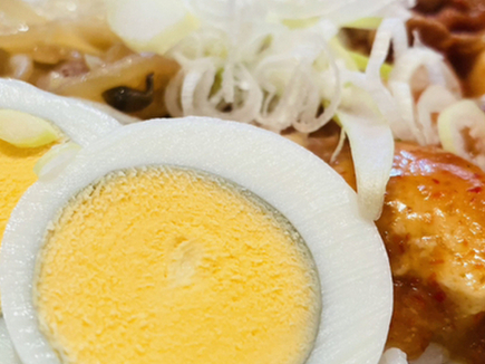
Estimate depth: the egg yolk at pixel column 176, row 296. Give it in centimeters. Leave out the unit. 10
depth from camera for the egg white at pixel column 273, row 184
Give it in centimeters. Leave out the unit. 11
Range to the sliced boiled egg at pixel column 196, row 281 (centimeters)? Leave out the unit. 11
